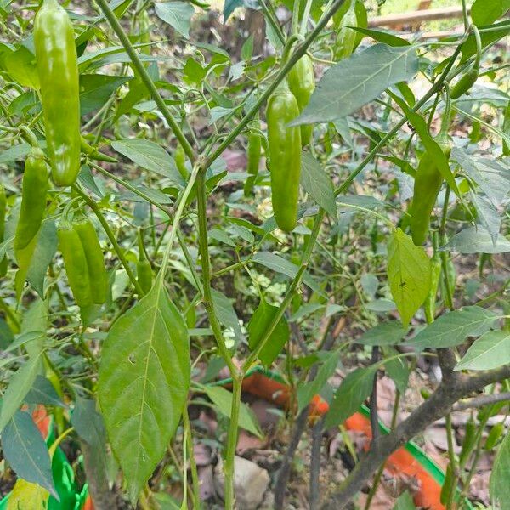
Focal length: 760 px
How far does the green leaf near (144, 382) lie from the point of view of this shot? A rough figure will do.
about 37 cm

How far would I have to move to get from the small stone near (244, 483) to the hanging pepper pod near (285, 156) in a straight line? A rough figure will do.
about 54 cm

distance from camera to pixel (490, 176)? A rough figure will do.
about 41 cm

